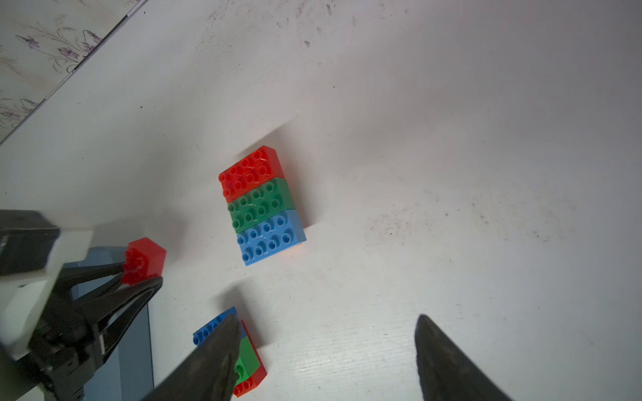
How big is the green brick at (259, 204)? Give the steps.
True size ≈ 6.7 cm
Edge pixels: (231, 217), (289, 191)
Apparent size = √((289 − 231)² + (217 − 191)²) = 64 px
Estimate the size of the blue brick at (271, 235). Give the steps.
True size ≈ 6.7 cm
Edge pixels: (240, 249), (301, 223)
Apparent size = √((301 − 240)² + (249 − 223)²) = 66 px
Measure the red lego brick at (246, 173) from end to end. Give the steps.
True size ≈ 6.7 cm
Edge pixels: (221, 185), (278, 159)
Apparent size = √((278 − 221)² + (185 − 159)²) = 63 px
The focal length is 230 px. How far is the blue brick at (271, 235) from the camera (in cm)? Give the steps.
Distance from the camera = focal length × true size ÷ apparent size = 230 × 6.7 ÷ 66 = 23.3 cm
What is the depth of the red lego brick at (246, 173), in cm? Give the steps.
Distance from the camera = focal length × true size ÷ apparent size = 230 × 6.7 ÷ 63 = 24.5 cm
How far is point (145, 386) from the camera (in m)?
0.306
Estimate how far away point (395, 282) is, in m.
0.213
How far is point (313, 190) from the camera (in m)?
0.244
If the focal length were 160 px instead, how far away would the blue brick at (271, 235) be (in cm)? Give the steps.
Distance from the camera = focal length × true size ÷ apparent size = 160 × 6.7 ÷ 66 = 16.2 cm
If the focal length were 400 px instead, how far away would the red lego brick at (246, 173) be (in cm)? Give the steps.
Distance from the camera = focal length × true size ÷ apparent size = 400 × 6.7 ÷ 63 = 42.5 cm
